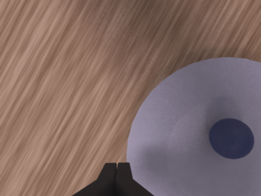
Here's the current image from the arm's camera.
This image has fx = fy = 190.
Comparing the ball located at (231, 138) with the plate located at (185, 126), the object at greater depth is the plate.
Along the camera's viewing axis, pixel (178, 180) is 226 millimeters out.
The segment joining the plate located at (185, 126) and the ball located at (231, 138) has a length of 53 millimeters.
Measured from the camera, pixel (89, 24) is 226 millimeters away.
